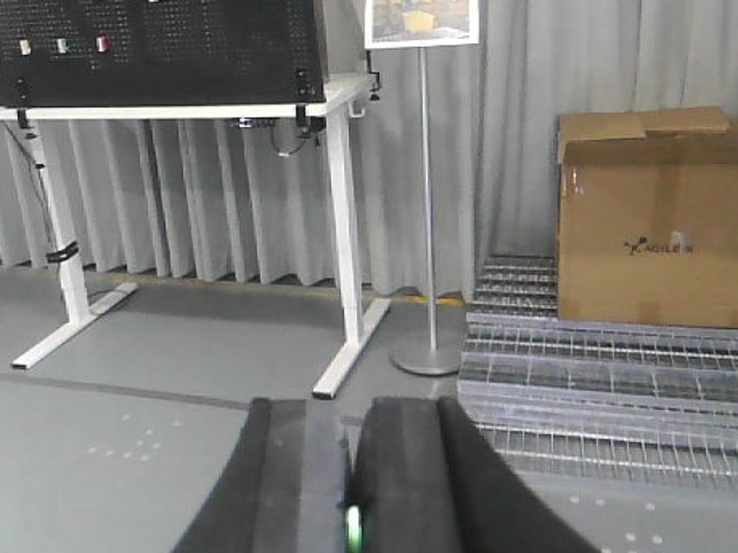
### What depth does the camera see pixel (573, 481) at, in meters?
1.880 meters

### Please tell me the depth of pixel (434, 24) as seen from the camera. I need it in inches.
80.6 inches

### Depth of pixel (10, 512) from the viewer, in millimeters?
1897 millimeters

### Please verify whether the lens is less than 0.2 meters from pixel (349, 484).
yes

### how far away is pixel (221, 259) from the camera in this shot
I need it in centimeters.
307.3 centimeters

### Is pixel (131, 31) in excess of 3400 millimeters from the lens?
no

